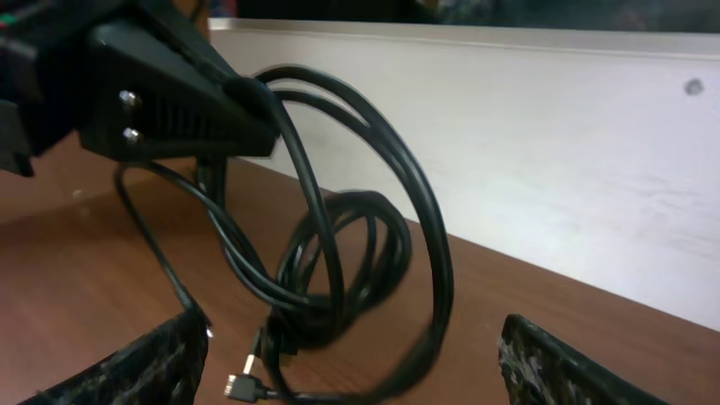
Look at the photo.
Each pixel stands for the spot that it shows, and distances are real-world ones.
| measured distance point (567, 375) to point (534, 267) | 66.7 centimetres |
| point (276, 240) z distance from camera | 72.8 centimetres |
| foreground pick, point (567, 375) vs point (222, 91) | Point (567, 375) |
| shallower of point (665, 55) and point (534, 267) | Point (665, 55) |
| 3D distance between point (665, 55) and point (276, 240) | 66.9 centimetres |
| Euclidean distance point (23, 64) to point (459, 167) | 64.6 centimetres |
